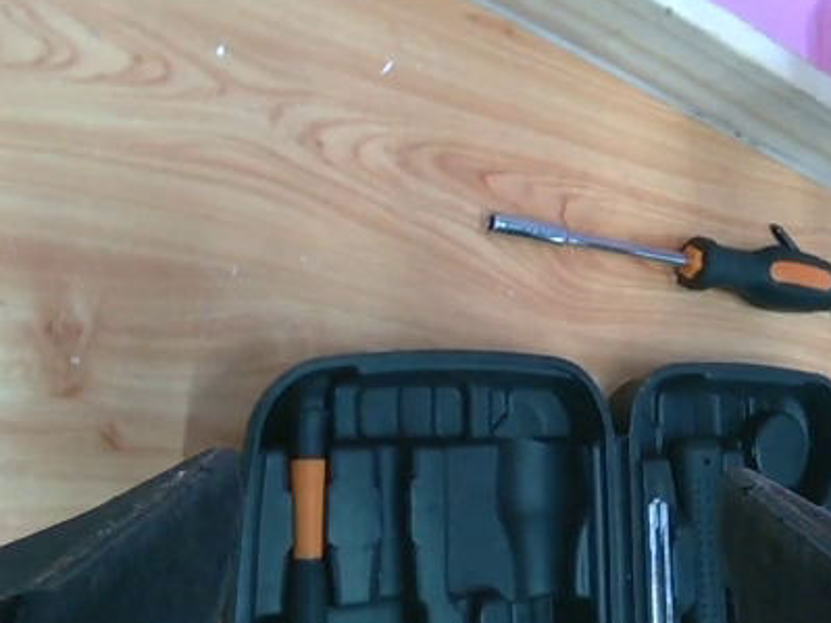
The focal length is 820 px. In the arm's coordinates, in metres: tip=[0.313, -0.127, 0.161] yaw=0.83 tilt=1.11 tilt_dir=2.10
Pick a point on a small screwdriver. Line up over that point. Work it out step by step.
Small screwdriver: at (307, 578)
Where the gripper would land: (279, 485)
Error right in the picture ≈ 0.010 m
Error up in the picture ≈ -0.029 m
Picture right, in the arm's axes = (cos(yaw), sin(yaw)) = (cos(0.83), sin(0.83)) = (0.675, 0.738)
Picture up, in the arm's axes = (-sin(yaw), cos(yaw)) = (-0.738, 0.675)
Move = error right * picture right + error up * picture up = 0.010 * (0.675, 0.738) + (-0.029) * (-0.738, 0.675) = (0.028, -0.012) m
New position = tip + move = (0.313, -0.127) + (0.028, -0.012) = (0.341, -0.139) m
Distance to move = sqrt(0.028^2 + (-0.012)^2) = 0.030 m
Lined up before the move (within 0.02 m)? 0.030 >= 0.02, so no
